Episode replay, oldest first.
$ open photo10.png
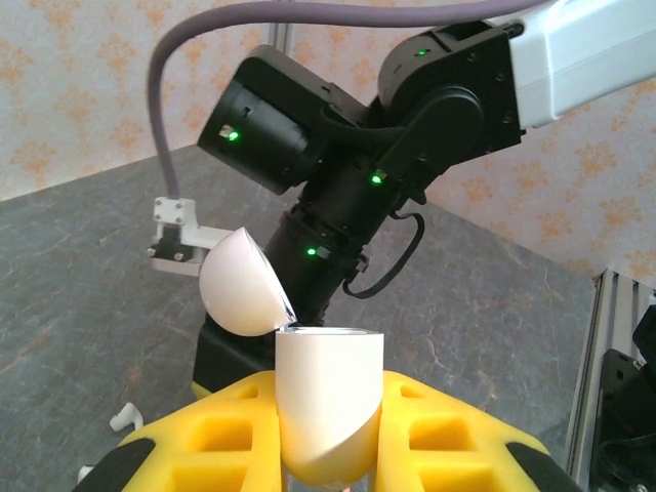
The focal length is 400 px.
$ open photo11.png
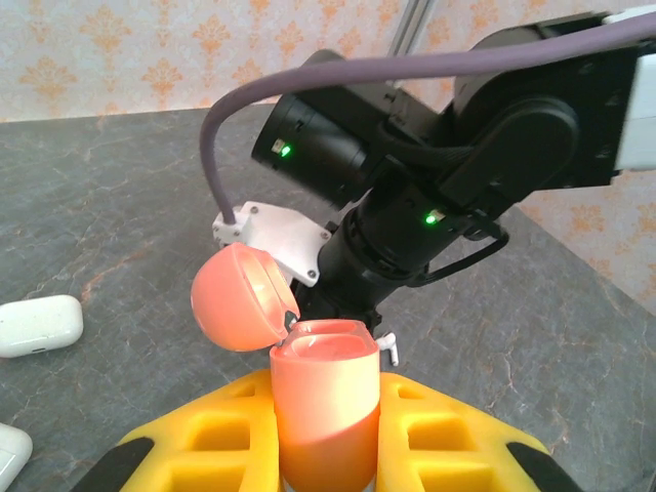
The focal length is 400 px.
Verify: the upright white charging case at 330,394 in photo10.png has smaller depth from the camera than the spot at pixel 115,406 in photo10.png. Yes.
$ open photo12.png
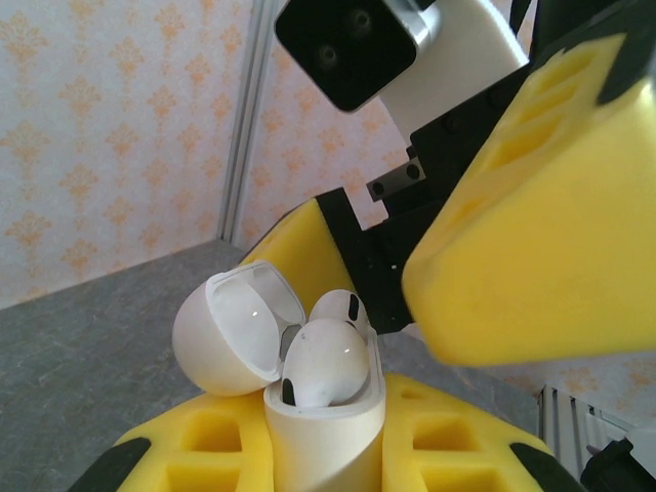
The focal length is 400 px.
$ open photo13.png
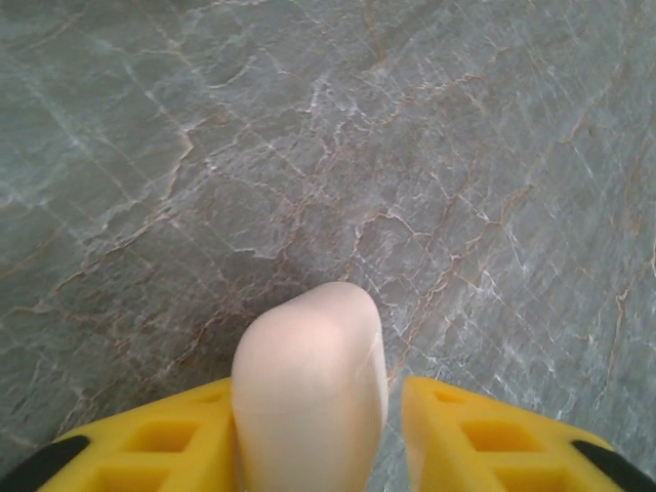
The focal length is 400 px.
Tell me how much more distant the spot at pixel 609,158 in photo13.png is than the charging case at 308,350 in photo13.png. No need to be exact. About 15 centimetres.
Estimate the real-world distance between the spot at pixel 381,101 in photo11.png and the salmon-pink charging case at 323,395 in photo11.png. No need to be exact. About 16 centimetres.
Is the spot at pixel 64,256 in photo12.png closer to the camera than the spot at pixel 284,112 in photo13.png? No.
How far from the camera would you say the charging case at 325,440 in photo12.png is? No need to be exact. About 6 centimetres.
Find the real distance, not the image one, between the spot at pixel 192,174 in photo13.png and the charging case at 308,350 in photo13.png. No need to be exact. About 6 centimetres.
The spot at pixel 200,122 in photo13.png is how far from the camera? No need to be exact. About 11 centimetres.
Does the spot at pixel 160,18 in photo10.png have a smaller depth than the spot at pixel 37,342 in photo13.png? No.
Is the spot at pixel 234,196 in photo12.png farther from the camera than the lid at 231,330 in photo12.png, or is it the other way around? The spot at pixel 234,196 in photo12.png.
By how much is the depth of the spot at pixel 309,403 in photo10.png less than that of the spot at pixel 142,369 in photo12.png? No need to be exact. 44 centimetres.
